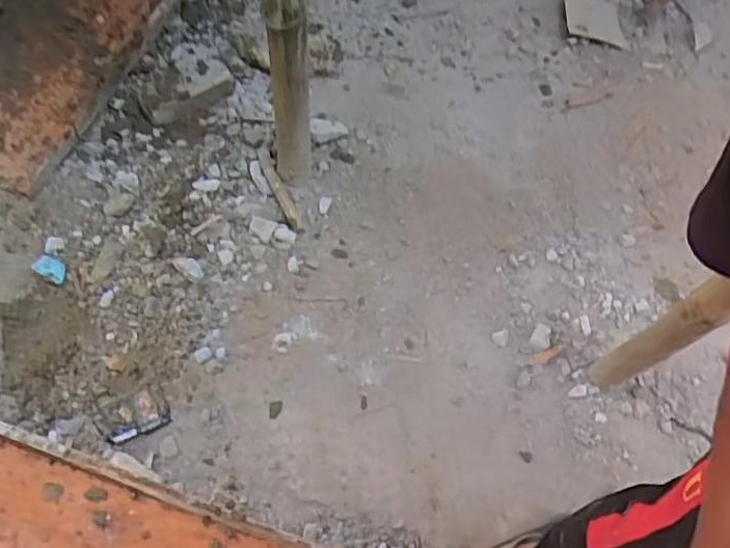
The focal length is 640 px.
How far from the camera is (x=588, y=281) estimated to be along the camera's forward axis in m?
1.31

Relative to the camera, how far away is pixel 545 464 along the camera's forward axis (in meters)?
1.13

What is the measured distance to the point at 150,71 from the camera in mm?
1535

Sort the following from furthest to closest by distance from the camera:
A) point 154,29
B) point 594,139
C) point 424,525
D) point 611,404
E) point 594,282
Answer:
point 154,29
point 594,139
point 594,282
point 611,404
point 424,525

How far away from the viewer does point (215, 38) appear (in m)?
1.69

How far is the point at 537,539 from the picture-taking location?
41.27 inches

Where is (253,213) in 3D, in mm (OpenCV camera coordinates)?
(-234, -128, 1345)

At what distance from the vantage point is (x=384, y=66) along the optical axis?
1.68 m

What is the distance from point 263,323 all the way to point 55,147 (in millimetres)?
594

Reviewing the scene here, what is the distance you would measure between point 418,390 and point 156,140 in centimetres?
82.5

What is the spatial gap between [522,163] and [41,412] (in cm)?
109.1

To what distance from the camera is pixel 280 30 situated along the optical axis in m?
1.07

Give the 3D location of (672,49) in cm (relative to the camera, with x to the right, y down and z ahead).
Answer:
(78.4, -57.3, 161.0)

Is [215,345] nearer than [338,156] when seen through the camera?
Yes

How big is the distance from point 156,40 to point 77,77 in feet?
0.84

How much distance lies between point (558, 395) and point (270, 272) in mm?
609

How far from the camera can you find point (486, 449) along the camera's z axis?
113.8 cm

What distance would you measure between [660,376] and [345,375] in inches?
23.47

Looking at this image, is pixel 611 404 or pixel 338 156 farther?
pixel 338 156

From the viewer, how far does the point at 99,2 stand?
5.137 ft

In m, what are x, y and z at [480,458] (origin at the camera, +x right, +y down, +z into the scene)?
(0.204, 0.326, 1.127)

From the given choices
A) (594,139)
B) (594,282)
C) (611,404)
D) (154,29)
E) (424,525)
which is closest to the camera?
(424,525)

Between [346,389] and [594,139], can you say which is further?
[594,139]
